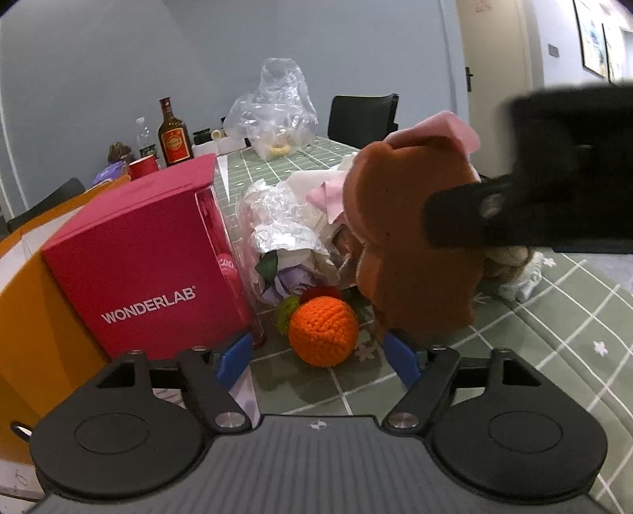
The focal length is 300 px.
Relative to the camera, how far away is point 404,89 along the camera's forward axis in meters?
1.063

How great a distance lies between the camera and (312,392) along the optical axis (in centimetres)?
15.6

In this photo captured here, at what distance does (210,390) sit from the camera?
73 millimetres

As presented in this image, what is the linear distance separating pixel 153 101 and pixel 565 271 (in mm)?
1142

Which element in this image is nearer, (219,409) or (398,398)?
(219,409)

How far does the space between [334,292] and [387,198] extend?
71 millimetres

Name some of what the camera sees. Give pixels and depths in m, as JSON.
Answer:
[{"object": "red WONDERLAB box", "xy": [151, 256], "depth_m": 0.136}, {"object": "brown bottle", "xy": [174, 136], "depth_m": 0.748}, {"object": "orange crocheted ball", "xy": [322, 331], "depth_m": 0.150}]

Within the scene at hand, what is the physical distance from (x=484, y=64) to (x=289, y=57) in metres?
1.989

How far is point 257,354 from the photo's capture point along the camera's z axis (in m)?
0.185

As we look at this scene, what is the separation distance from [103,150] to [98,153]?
0.024m

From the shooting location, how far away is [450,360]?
0.287ft

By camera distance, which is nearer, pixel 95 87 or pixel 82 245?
pixel 82 245

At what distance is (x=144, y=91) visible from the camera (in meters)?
0.761

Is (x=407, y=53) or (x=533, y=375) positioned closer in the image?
(x=533, y=375)

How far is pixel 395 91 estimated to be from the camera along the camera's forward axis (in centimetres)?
105.8

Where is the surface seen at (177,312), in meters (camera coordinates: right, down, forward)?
(-0.082, 0.028, 0.157)

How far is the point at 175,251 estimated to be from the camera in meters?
0.139

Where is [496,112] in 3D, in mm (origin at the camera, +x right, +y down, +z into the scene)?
(1498, -1272, 1898)
